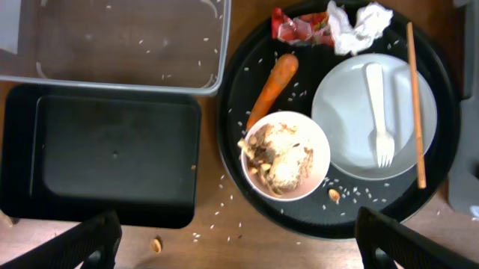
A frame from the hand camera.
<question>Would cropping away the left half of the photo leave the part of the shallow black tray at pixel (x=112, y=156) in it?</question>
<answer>no</answer>
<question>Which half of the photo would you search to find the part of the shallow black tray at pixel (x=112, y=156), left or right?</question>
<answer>left</answer>
